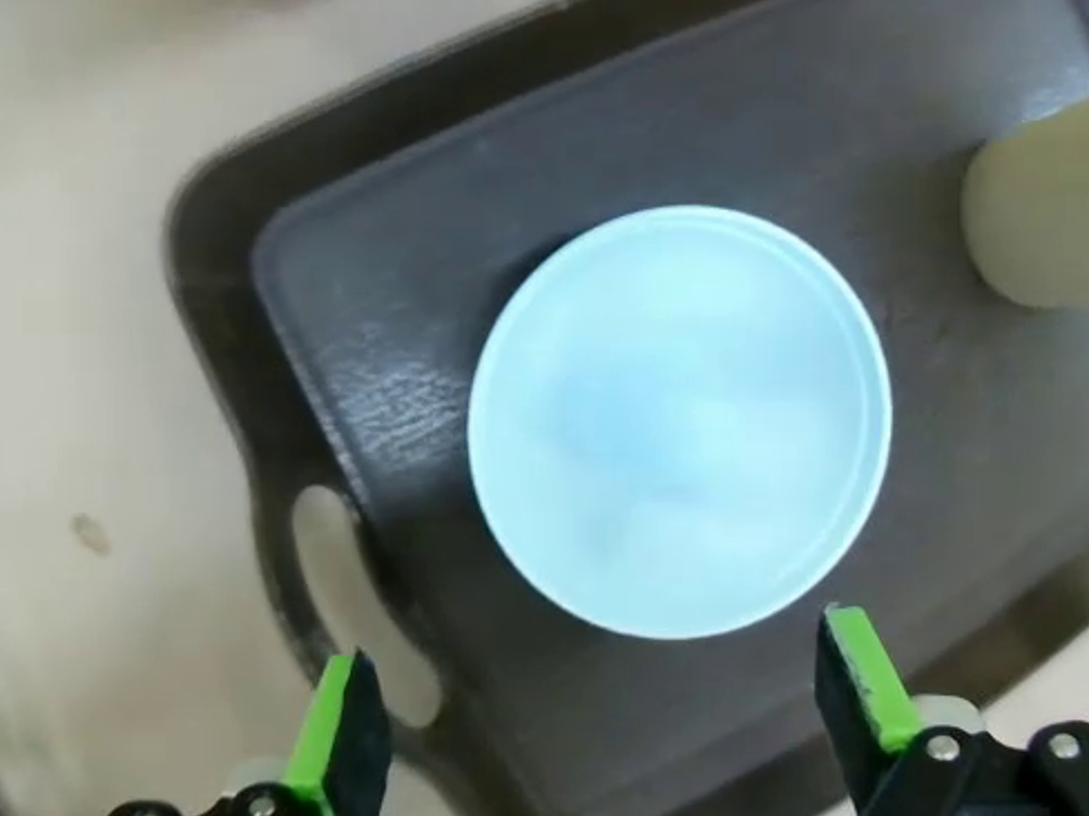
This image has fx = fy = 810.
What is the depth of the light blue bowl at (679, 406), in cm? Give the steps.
Real size ~ 11.5 cm
Opposite edges: (679, 208), (679, 636)
Apparent size = 636 - 208 = 428 px
Distance = focal length * real size / apparent size = 810 * 11.5 / 428 = 21.8 cm
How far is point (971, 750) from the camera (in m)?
0.084
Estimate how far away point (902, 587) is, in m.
0.288
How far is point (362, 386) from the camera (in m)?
0.242
